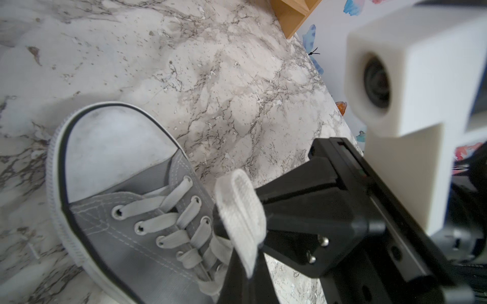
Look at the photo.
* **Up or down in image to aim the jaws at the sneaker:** up
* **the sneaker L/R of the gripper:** left
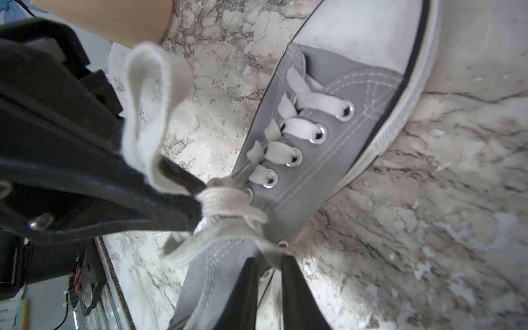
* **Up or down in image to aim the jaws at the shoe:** up
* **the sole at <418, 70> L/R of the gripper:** right
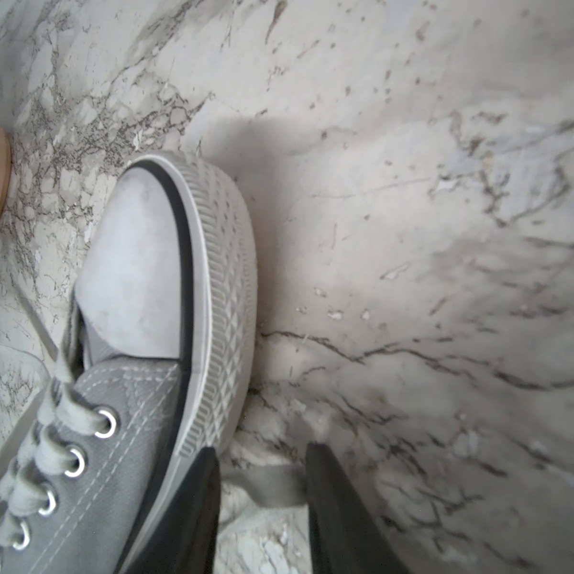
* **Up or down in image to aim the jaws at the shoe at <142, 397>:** up
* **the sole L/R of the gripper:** left
